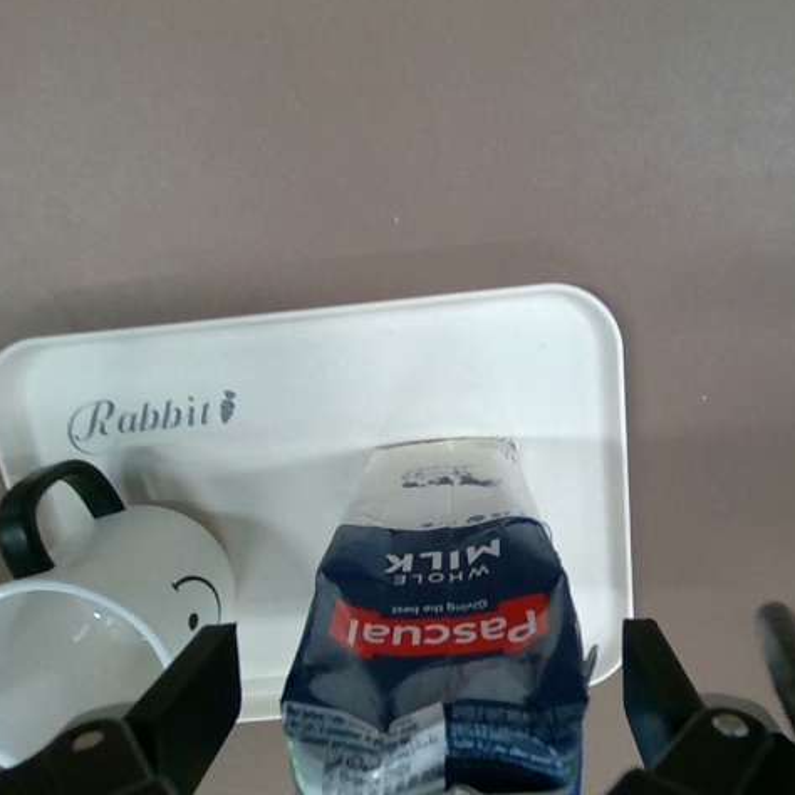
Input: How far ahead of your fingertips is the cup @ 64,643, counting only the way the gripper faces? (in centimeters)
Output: 13.8 cm
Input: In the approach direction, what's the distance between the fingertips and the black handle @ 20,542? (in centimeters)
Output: 9.7 cm
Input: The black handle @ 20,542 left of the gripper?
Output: yep
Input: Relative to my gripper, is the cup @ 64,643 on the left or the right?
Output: left
